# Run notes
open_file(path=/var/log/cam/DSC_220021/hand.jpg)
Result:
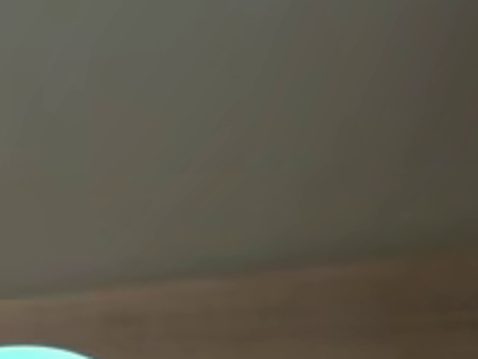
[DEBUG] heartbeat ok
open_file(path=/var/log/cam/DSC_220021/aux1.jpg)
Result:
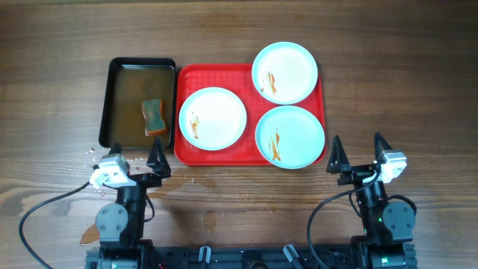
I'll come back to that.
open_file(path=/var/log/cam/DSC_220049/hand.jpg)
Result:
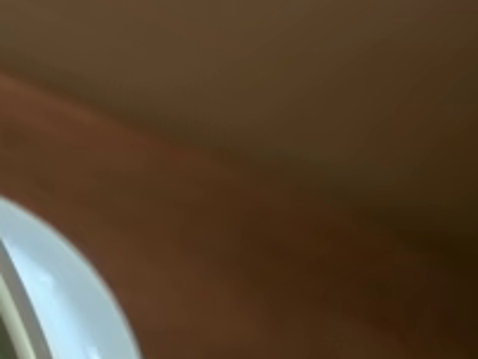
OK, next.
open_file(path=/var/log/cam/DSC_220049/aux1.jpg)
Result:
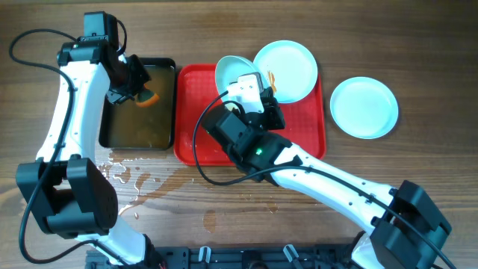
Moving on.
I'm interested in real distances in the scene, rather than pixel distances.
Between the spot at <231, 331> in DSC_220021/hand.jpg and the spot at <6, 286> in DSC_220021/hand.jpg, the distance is 21.1 centimeters.
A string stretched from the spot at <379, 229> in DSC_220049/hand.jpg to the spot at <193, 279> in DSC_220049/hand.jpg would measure 28.4 centimeters.
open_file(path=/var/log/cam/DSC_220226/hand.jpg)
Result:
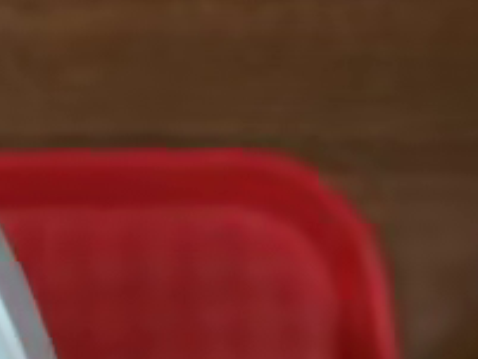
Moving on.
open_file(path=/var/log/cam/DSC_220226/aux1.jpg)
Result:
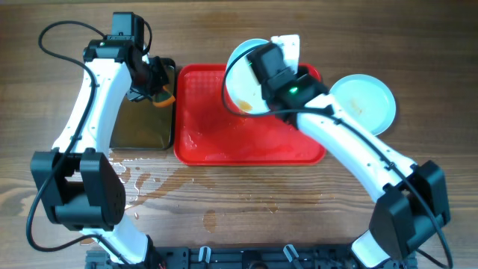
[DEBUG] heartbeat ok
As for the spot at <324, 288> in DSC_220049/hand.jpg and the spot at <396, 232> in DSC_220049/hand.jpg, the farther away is the spot at <396, 232> in DSC_220049/hand.jpg.
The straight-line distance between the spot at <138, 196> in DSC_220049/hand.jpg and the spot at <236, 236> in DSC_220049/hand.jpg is 8.6 centimeters.
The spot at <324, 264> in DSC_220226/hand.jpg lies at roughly 27.8 centimeters from the camera.
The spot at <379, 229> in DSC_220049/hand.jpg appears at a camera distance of 74.0 centimeters.
